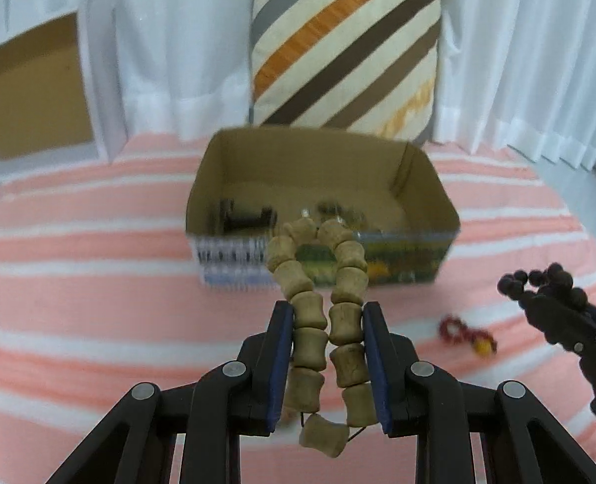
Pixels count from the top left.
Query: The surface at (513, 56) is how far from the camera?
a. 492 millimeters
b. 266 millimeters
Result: a
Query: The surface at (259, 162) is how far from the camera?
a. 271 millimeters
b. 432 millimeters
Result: b
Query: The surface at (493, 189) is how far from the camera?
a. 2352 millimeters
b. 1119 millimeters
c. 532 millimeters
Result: c
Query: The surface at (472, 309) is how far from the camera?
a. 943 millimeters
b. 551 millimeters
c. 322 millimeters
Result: c
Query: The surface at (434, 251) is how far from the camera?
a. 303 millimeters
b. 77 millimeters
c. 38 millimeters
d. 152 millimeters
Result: a
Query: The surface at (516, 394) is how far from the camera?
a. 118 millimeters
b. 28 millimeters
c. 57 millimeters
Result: c
